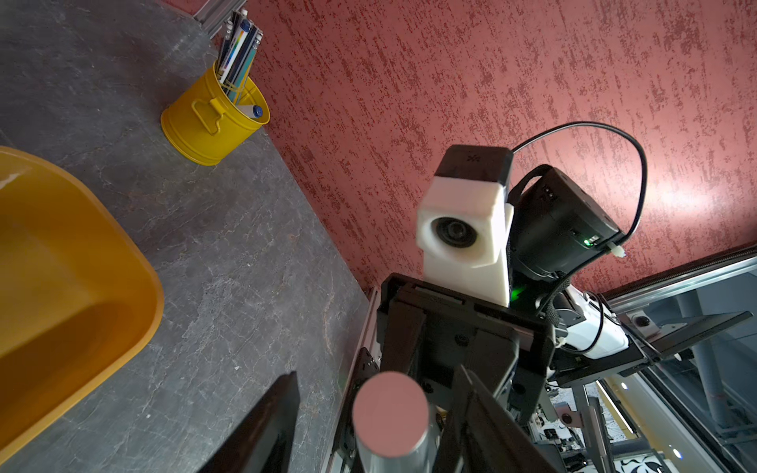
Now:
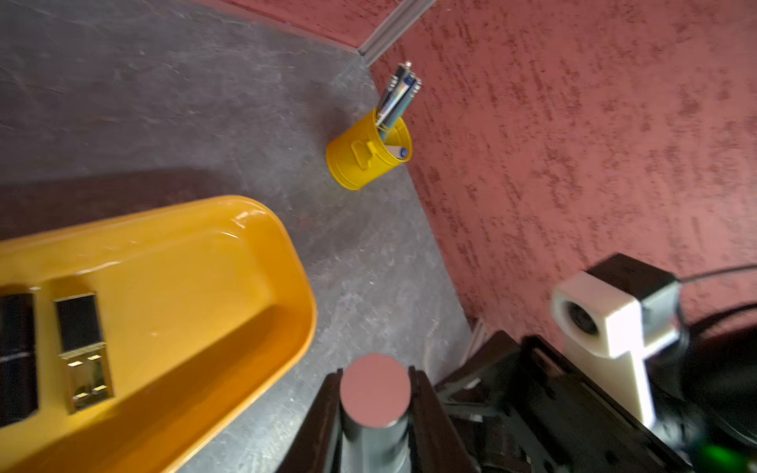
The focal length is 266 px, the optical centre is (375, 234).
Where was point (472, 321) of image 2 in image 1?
[367, 291]
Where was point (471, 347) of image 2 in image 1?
[370, 314]
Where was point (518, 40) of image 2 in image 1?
[360, 18]
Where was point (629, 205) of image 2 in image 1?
hidden
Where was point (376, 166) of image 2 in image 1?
[230, 130]
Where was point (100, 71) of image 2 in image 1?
out of view
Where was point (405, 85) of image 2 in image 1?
[243, 32]
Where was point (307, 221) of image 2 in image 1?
[141, 199]
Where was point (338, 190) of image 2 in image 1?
[185, 165]
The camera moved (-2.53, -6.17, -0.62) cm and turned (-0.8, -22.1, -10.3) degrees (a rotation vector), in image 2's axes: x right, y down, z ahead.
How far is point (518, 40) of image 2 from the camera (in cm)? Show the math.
Match in image 1: (360, 18)
Lens distortion: small, but non-square pixels can throw off triangulation
Estimated depth ≈ 53.0 cm
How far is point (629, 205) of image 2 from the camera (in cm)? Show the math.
Match in image 1: hidden, so can't triangulate
Estimated depth ≈ 50.9 cm
